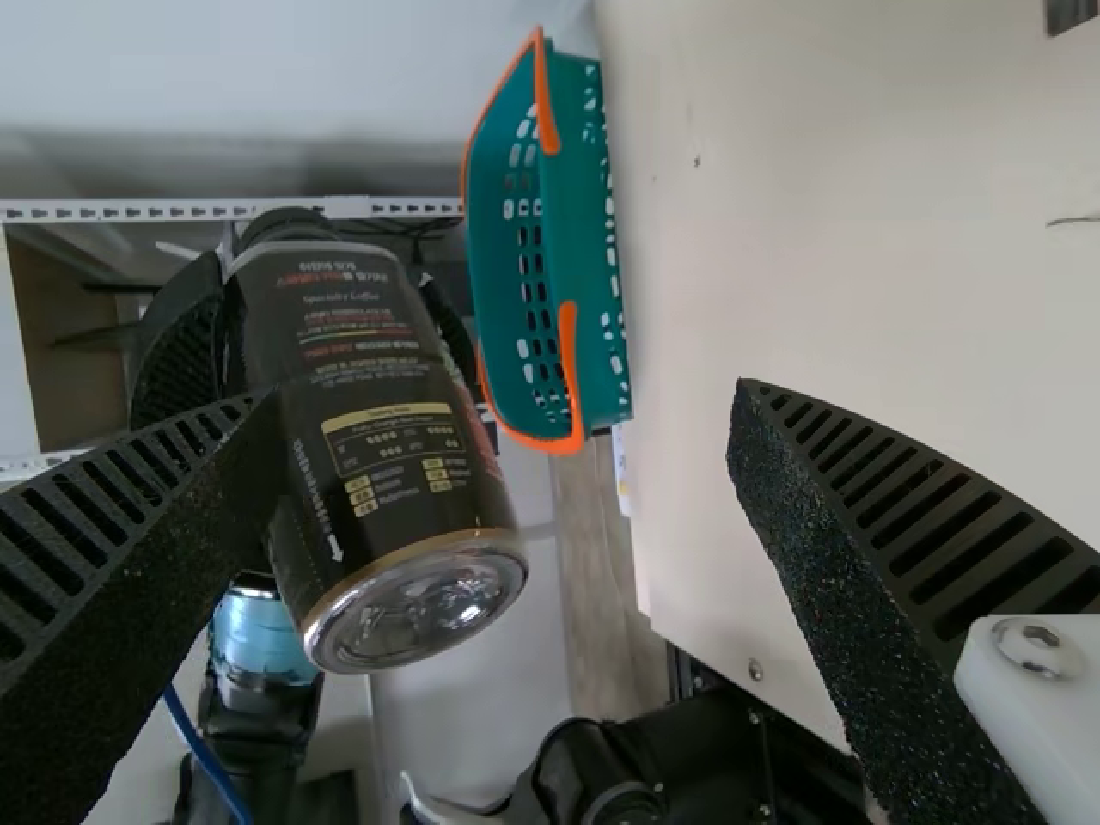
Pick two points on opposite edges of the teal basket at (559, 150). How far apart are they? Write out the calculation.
Physical size: about 38.3 cm
Edge pixels: (524, 45), (561, 452)
Size in the image = sqrt((561 - 524)^2 + (452 - 45)^2) = 409 px
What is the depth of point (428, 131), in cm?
109.9
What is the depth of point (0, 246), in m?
1.025
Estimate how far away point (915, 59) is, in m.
0.304
